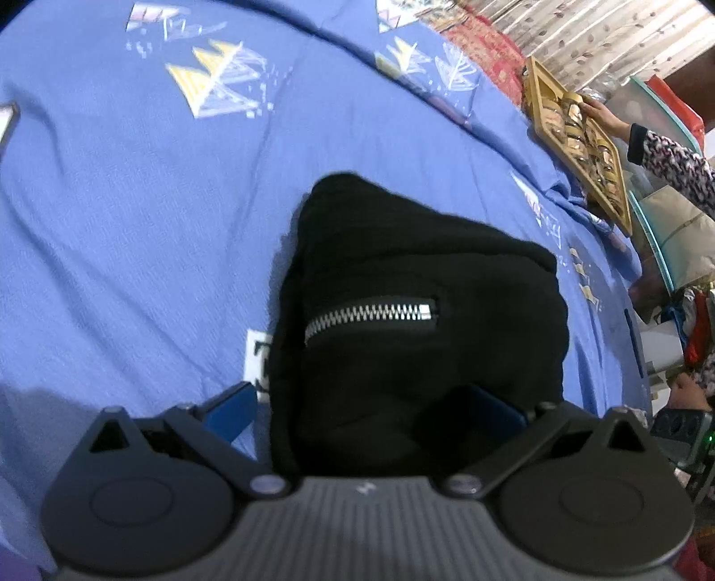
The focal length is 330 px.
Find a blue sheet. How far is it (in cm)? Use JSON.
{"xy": [172, 138], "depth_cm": 16.5}
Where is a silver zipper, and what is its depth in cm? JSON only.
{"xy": [368, 311], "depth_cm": 13.7}
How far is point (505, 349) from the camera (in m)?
0.147
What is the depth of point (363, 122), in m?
0.299
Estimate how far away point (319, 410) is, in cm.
12.9
